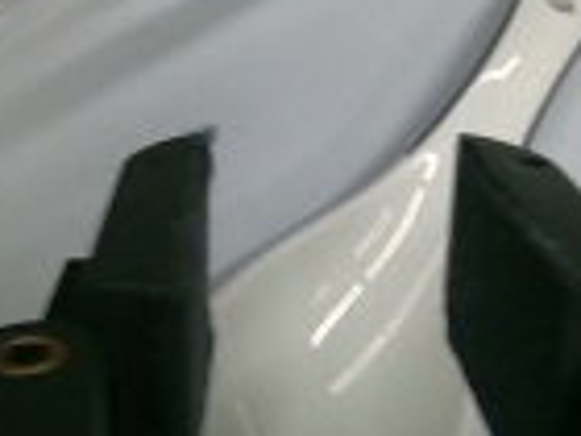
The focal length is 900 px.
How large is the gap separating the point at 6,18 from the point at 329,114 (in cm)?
6.6

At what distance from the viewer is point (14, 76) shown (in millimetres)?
168

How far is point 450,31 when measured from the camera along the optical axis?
0.186 metres

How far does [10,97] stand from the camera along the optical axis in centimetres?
16.6

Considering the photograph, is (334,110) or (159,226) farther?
(334,110)

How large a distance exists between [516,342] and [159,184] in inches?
1.49

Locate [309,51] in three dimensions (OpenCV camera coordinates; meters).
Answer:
(0.004, -0.034, 0.180)

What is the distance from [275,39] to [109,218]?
0.103 metres

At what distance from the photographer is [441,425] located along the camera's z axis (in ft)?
0.460

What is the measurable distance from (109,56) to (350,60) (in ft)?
0.157

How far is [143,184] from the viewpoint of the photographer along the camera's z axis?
0.301 ft

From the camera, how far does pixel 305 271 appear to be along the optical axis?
0.492 feet

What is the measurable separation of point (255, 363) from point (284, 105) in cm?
5.6

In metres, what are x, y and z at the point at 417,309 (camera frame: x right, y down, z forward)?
(0.021, 0.015, 0.152)

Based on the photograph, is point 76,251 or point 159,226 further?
point 76,251

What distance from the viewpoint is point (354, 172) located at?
0.557ft

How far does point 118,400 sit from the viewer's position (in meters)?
0.075

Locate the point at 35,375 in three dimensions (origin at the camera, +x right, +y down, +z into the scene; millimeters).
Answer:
(-19, 11, 66)

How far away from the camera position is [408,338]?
0.486 ft
